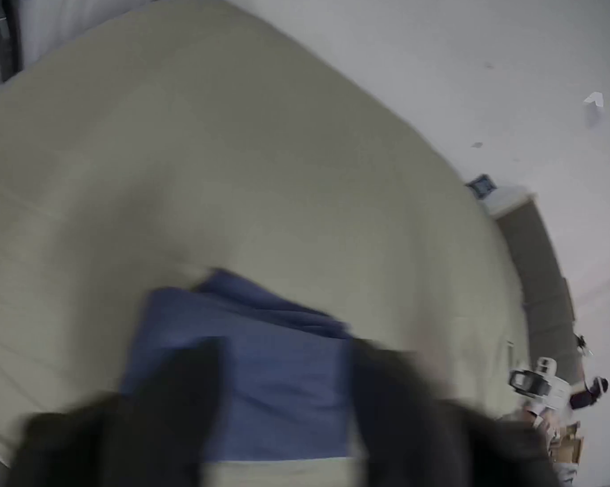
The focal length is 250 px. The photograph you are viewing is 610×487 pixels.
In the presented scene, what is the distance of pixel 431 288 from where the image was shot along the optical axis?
0.49 metres

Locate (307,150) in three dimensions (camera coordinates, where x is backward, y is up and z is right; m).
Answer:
(-0.427, 0.165, 0.006)

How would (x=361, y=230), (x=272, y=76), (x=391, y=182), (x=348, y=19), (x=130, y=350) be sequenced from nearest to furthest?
(x=130, y=350), (x=361, y=230), (x=272, y=76), (x=391, y=182), (x=348, y=19)

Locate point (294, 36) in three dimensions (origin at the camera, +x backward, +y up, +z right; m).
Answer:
(-0.736, 0.777, -0.027)

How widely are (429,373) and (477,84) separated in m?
1.12

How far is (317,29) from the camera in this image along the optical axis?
28.03 inches

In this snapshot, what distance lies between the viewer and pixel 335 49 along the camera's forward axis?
77.2 cm

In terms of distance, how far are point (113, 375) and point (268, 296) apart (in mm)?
181

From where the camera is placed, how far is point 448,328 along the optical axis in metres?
0.49

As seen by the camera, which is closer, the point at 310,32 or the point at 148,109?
the point at 148,109

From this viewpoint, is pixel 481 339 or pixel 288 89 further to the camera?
pixel 481 339

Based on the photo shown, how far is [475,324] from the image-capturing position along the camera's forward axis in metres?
0.59

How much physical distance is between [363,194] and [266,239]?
0.25 metres

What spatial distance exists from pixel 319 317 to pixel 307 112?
0.41 metres

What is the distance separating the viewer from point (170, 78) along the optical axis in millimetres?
313

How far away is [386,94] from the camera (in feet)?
2.99

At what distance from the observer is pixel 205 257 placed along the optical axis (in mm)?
255

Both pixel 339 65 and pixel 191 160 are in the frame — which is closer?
pixel 191 160

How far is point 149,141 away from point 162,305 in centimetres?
21.1

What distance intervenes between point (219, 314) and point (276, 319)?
86mm

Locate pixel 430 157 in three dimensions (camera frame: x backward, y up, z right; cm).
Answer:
(-91.6, 34.8, 51.6)

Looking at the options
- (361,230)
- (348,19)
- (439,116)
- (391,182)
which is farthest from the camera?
(439,116)

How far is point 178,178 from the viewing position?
0.27m
